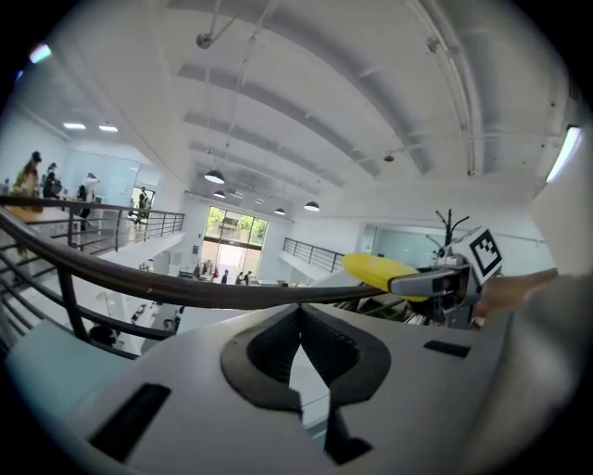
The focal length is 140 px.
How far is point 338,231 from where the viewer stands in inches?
203.70

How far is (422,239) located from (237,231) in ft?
24.66

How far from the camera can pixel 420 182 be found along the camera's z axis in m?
3.04

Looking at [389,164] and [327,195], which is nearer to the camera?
[389,164]

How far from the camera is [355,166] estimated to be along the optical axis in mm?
3732

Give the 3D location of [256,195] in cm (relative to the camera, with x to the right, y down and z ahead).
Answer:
(-200.5, -195.1, 631.1)

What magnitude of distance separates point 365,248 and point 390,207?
6.048 feet

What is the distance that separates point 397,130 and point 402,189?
2.07 meters

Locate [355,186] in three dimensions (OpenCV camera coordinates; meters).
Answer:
(2.063, -1.849, 4.753)

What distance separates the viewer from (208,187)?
5.70m

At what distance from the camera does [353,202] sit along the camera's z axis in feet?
15.74

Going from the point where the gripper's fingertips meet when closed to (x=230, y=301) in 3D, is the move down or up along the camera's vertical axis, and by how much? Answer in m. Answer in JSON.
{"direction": "down", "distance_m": 0.167}

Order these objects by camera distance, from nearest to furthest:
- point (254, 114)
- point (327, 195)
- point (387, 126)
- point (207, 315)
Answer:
1. point (207, 315)
2. point (387, 126)
3. point (254, 114)
4. point (327, 195)

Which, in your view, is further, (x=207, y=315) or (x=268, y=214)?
(x=268, y=214)

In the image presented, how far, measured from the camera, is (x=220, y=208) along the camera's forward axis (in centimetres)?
606.9

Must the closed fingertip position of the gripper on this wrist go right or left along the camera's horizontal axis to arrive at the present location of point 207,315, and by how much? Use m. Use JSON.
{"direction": "left", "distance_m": 0.225}

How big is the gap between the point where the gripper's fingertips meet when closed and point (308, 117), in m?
3.48

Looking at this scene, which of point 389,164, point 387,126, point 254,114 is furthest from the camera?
point 389,164

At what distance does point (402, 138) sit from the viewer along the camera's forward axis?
198.3cm

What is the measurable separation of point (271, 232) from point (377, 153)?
209.80 inches

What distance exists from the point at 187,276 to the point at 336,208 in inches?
298.76

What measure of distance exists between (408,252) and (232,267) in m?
7.52

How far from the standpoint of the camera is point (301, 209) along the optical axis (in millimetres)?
6773

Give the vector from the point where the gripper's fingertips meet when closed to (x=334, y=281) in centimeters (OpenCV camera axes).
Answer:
(71.5, 87.0, 264.6)

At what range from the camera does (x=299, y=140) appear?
3.30 m

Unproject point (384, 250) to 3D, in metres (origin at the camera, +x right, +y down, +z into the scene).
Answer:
(3.209, 0.534, 4.733)

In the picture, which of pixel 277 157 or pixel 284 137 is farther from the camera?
pixel 277 157
